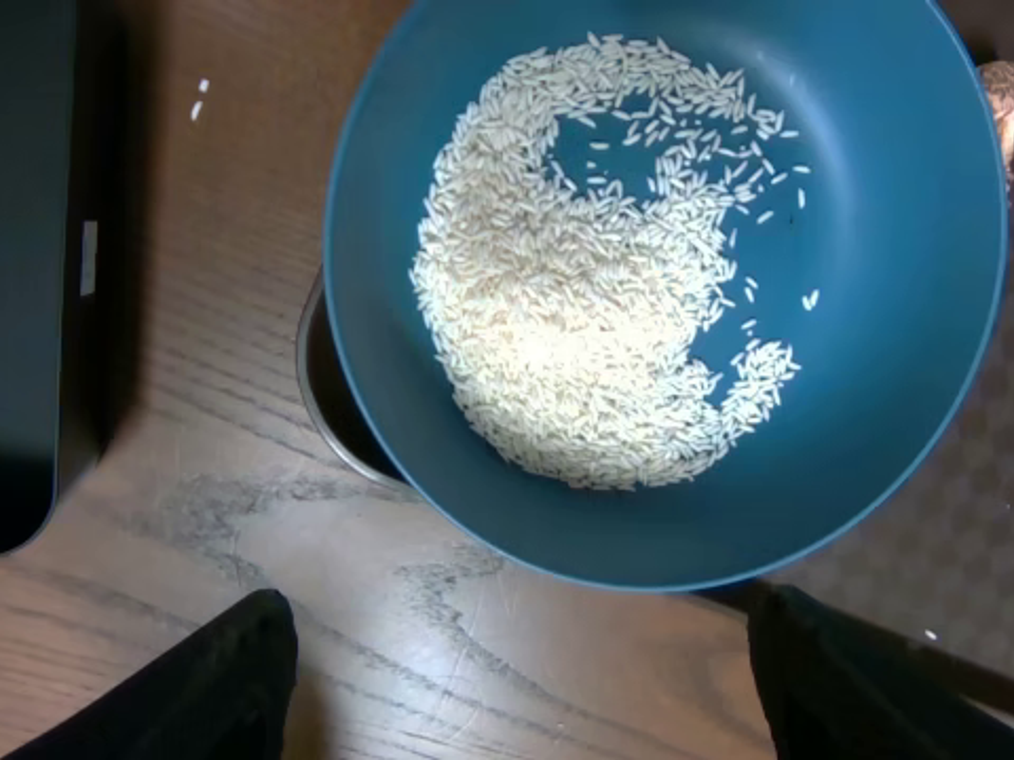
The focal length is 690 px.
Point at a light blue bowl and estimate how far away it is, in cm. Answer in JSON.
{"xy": [892, 241], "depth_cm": 23.0}
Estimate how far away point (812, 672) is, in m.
0.078
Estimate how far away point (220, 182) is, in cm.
22.8
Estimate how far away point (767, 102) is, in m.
0.232
